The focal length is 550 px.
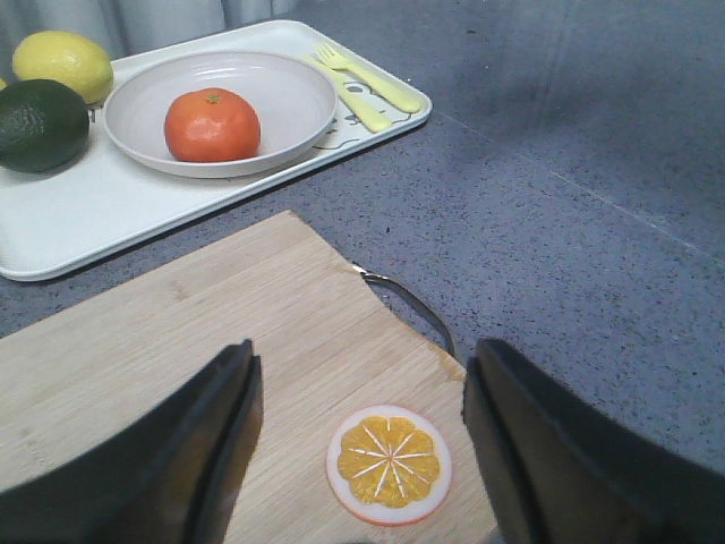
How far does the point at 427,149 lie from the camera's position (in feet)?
1.603

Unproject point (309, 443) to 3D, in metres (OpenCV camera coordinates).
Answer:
(-0.026, 0.095, 0.270)

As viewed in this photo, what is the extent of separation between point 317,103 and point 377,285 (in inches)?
9.06

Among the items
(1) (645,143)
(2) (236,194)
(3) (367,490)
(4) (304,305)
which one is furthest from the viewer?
(1) (645,143)

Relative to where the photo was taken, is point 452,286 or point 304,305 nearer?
point 304,305

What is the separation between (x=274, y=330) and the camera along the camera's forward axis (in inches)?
12.59

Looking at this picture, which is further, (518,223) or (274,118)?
(274,118)

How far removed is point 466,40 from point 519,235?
0.344 meters

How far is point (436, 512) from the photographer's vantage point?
24.6 centimetres

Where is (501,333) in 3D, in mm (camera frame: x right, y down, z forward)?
(84, 53, 340)

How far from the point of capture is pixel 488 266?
0.382 metres

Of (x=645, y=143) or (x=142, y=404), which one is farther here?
(x=645, y=143)

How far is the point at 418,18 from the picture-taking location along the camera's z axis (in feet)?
2.316

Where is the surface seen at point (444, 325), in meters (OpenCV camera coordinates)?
(0.049, 0.048, 0.338)

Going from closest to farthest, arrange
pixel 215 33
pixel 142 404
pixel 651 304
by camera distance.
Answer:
pixel 142 404 → pixel 651 304 → pixel 215 33

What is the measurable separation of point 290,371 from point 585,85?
1.481 ft

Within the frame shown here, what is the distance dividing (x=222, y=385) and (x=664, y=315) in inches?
13.14

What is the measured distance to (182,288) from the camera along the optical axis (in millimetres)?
342

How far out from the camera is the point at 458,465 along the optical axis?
0.861 feet

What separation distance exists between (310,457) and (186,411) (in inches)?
7.63

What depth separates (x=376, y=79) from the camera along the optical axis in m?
0.557

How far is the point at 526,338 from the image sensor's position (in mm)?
338

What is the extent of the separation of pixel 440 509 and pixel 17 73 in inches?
19.30
